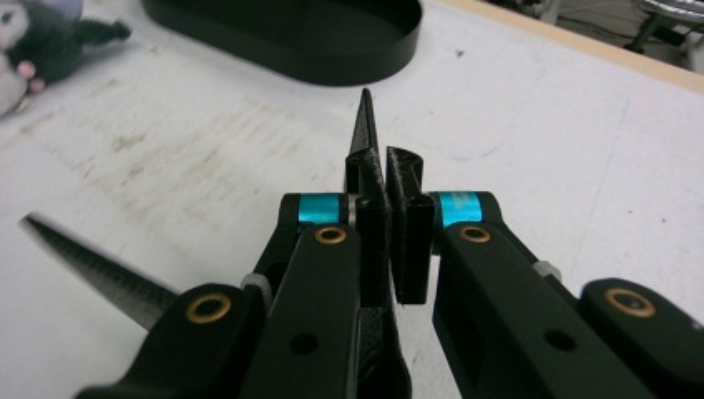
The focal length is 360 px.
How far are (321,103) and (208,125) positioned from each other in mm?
86

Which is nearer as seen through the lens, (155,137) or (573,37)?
(155,137)

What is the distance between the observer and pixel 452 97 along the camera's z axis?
11.45 inches

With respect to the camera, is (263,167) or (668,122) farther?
(668,122)

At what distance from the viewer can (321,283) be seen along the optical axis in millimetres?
63

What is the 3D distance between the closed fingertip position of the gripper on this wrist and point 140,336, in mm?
142

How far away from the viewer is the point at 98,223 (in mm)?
212

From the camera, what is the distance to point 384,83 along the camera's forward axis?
29.9 centimetres

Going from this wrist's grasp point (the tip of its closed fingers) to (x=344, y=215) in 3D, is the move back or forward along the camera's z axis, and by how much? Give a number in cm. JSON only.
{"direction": "back", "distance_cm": 1.9}

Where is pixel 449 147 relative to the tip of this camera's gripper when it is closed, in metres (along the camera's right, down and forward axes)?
(0.061, -0.044, 0.145)

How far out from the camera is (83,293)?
0.187 metres

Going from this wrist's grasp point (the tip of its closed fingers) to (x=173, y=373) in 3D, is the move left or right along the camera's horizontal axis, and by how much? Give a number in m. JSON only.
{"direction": "left", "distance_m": 0.033}

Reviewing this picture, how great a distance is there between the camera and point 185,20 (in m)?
0.313

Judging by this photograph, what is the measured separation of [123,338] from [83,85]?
0.220 metres

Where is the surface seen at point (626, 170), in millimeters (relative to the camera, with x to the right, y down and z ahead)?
(192, -20, 249)

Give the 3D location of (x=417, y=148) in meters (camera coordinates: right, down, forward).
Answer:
(0.047, -0.035, 0.255)

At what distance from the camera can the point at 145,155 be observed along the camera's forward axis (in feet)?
0.801

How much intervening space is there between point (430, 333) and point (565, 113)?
21.3 cm

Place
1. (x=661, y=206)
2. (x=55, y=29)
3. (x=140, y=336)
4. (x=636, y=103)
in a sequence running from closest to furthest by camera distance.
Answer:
(x=140, y=336)
(x=661, y=206)
(x=55, y=29)
(x=636, y=103)

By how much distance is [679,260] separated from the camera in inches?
8.23

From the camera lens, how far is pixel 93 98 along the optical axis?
27.7 centimetres

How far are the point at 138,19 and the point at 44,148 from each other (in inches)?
6.89

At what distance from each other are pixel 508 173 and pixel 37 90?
14.01 inches

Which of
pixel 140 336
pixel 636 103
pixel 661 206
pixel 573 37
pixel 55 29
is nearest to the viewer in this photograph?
pixel 140 336

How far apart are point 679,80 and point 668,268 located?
21.0 centimetres

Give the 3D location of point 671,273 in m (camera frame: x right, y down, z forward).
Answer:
(0.182, 0.042, 0.204)

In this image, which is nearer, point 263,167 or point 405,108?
point 263,167
